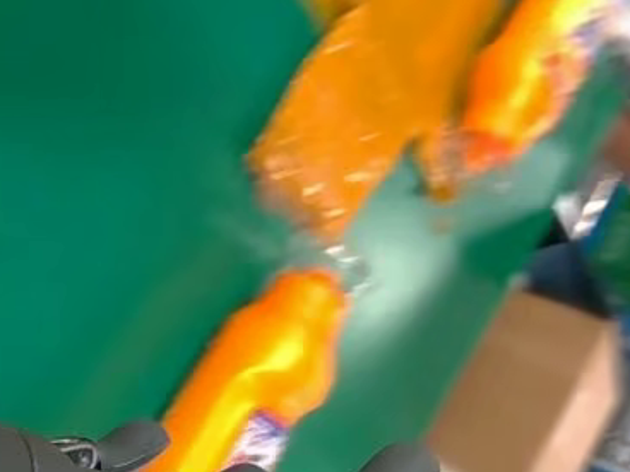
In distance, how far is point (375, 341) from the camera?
625 mm

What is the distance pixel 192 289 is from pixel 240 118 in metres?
0.10

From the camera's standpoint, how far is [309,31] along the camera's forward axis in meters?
0.45

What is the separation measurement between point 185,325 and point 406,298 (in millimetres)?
256

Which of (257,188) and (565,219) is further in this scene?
(565,219)

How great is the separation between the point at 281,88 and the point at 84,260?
0.525 feet

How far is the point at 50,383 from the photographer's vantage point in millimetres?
375

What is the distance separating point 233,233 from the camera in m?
0.45

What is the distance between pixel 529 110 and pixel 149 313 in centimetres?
32.1

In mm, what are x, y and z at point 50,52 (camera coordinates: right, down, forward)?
(-118, -81, 326)

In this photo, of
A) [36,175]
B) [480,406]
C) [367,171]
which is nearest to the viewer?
[36,175]

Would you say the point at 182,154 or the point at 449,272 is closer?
the point at 182,154

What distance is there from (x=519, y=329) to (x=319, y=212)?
1.239 feet

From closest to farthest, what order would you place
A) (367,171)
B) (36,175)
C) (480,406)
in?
(36,175) → (367,171) → (480,406)

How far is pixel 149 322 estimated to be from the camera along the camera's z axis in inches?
16.48

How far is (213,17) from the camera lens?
0.39 m

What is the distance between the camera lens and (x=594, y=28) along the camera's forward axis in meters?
0.58

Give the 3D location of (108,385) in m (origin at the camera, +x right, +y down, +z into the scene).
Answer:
(-0.117, 0.085, 0.406)

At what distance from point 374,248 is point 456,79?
0.14 metres

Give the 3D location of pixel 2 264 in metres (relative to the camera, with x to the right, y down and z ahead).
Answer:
(-0.146, 0.013, 0.335)

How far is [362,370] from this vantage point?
0.62 meters

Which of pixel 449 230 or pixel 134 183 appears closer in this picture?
pixel 134 183

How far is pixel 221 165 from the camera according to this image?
428 millimetres
